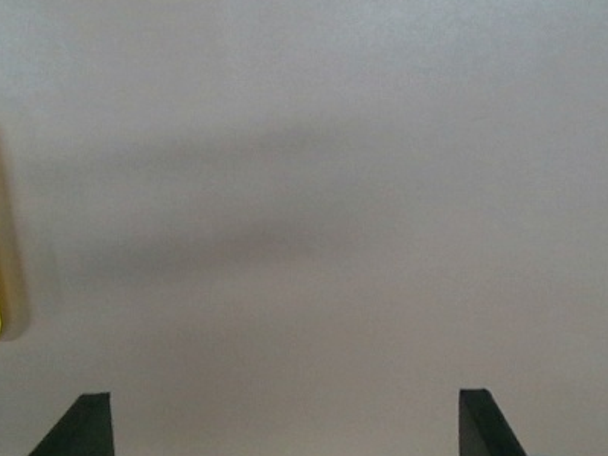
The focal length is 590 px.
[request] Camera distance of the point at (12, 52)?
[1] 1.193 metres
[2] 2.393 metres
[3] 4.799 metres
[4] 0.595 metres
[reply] 4
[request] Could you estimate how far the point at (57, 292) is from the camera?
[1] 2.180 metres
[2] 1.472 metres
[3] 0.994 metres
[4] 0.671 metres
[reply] 4
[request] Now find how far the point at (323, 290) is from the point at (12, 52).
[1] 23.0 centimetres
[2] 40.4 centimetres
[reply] 2
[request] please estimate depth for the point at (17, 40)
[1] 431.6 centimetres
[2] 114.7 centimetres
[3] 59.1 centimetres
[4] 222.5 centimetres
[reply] 3
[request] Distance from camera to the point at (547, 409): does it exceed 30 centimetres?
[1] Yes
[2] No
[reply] 1
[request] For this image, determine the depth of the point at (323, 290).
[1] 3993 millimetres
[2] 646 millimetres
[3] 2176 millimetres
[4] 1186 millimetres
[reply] 2
